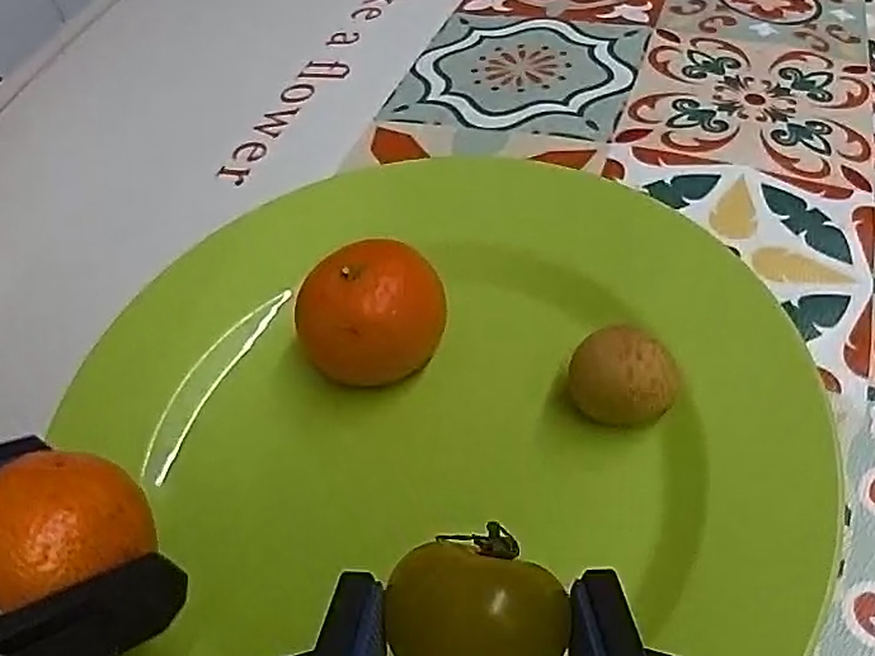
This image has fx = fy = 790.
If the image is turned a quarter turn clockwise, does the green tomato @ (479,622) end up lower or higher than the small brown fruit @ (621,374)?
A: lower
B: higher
B
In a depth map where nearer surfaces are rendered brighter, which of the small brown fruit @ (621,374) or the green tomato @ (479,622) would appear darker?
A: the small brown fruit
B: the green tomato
A
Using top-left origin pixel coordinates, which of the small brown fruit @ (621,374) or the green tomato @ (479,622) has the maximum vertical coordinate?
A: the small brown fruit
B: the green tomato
B
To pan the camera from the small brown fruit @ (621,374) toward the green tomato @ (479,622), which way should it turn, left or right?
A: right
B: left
B
